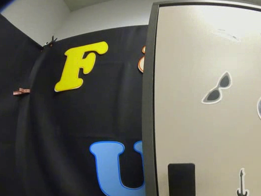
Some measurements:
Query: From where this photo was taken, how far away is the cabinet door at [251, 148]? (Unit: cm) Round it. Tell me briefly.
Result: Somewhere near 16 centimetres.
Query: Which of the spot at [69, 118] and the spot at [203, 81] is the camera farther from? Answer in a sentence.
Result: The spot at [69, 118] is further away.
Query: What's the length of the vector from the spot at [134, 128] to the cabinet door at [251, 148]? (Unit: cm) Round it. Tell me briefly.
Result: 64 centimetres or so.
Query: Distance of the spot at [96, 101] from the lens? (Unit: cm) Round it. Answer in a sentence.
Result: It's roughly 91 centimetres from the lens.
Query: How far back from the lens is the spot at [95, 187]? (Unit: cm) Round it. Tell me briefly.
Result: Estimated at 75 centimetres.
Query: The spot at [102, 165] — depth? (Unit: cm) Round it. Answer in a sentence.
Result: It's 77 centimetres away.
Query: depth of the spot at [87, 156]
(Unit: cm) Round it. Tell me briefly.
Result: 83 centimetres from the camera.
